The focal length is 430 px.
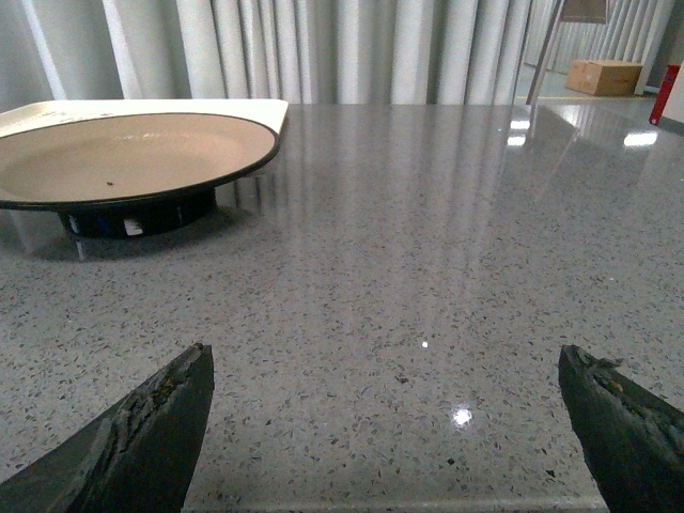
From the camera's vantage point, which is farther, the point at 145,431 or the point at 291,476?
the point at 291,476

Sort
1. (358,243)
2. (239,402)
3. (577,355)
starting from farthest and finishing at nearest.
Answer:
(358,243) > (239,402) > (577,355)

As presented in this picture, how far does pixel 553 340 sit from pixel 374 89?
24.32 inches

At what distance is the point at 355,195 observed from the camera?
0.364 metres

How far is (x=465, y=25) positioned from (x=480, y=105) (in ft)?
0.416

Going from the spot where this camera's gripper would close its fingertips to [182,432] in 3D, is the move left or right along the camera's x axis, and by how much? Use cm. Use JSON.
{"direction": "left", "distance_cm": 4.0}

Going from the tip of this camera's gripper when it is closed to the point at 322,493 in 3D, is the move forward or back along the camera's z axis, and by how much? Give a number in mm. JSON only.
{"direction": "forward", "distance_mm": 36}

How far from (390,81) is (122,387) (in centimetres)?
66.8

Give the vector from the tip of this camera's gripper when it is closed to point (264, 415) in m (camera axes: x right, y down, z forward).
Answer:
(-0.038, 0.037, 0.063)

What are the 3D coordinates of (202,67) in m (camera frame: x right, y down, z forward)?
(-0.221, -0.306, 0.668)

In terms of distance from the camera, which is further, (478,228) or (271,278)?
(478,228)

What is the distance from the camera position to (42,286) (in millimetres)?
238

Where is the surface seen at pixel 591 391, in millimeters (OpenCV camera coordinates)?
(52, 27, 88)

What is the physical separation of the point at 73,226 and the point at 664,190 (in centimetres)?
48.5

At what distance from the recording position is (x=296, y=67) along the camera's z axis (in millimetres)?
672

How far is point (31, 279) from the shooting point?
245 millimetres

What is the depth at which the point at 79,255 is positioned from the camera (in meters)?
0.268

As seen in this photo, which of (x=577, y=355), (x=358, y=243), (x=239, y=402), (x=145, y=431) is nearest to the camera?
(x=145, y=431)

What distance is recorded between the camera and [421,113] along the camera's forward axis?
2.145 ft

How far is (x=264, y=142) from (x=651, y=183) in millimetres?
357

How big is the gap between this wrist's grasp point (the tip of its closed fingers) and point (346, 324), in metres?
0.112

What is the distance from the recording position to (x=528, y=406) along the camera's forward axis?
6.58 inches

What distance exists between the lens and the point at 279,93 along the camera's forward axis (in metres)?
0.694

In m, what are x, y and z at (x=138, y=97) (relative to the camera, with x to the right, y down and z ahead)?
(-0.329, -0.264, 0.681)

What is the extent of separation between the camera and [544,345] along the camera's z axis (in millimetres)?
199

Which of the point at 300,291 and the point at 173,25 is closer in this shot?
the point at 300,291

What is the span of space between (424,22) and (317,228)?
0.502 metres
